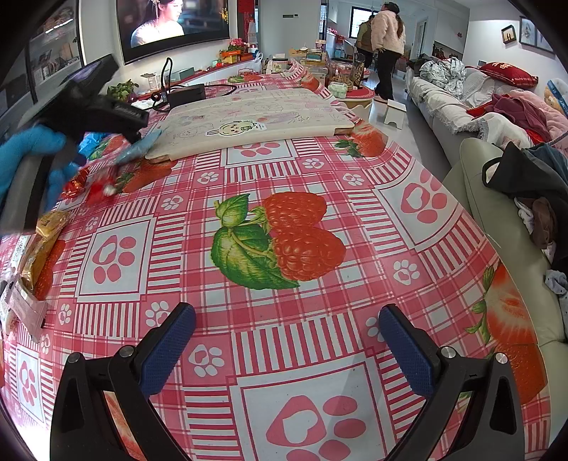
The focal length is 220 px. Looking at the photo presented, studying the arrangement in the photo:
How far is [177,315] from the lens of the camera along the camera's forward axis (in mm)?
90

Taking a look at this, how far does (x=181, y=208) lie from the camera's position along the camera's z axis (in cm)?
15.8

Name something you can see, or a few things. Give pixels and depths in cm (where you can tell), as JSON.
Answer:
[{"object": "sofa", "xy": [482, 204]}, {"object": "blue packet", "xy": [137, 146], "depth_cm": 18.6}]

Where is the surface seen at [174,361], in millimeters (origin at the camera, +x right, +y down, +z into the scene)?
(-50, 53, 78)

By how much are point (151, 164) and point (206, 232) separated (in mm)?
138

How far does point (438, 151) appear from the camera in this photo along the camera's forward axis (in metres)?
1.33

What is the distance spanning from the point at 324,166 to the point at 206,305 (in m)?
0.15

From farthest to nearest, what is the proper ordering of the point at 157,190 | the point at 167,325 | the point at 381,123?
the point at 381,123 > the point at 157,190 > the point at 167,325

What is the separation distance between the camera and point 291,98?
0.29 m

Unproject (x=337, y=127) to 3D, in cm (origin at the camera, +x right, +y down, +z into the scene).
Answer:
(5.8, -13.1, 22.1)

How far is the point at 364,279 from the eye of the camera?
0.12 metres

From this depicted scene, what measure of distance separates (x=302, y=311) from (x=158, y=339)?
7.4cm

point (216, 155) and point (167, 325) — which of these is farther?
point (216, 155)

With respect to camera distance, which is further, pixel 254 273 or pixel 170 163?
pixel 170 163

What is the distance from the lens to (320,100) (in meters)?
0.28

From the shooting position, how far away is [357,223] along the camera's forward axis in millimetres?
149

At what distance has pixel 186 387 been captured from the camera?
87 millimetres

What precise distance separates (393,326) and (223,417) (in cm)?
9.4
